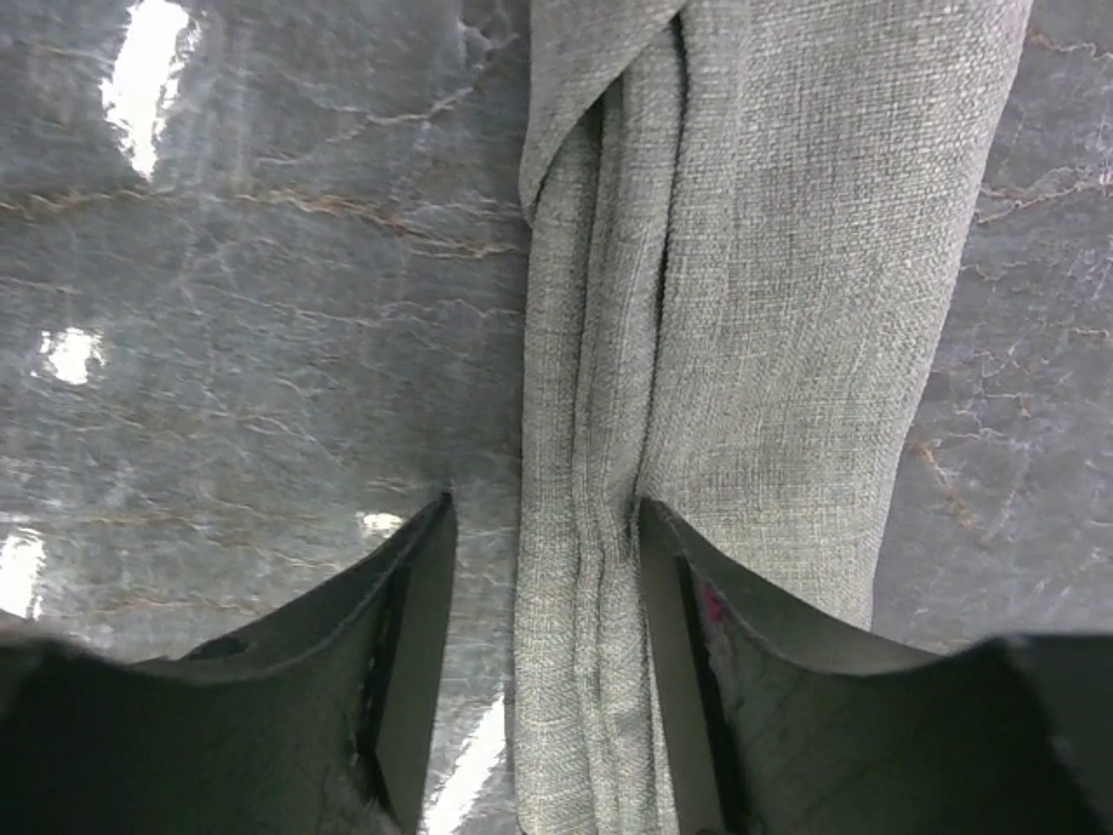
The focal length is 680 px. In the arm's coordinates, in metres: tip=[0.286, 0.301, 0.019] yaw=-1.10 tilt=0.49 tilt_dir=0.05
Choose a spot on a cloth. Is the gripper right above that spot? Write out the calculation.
Cloth: pixel (752, 173)
Spot straight below the gripper: (542, 508)
Gap right in the picture ~ 0.037 m
Gap up in the picture ~ 0.070 m
Picture right, in the arm's axes = (cos(yaw), sin(yaw)) = (cos(-1.10), sin(-1.10)) = (0.454, -0.891)
Picture up, in the arm's axes = (-sin(yaw), cos(yaw)) = (0.891, 0.454)
Move = gap right * picture right + gap up * picture up = 0.037 * (0.454, -0.891) + 0.070 * (0.891, 0.454) = (0.079, -0.001) m
Goal = tip + move = (0.286, 0.301) + (0.079, -0.001) = (0.365, 0.300) m
Length of the move = sqrt(0.079**2 + (-0.001)**2) = 0.079 m
Lined up (within 0.02 m)? 0.079 >= 0.02, so no
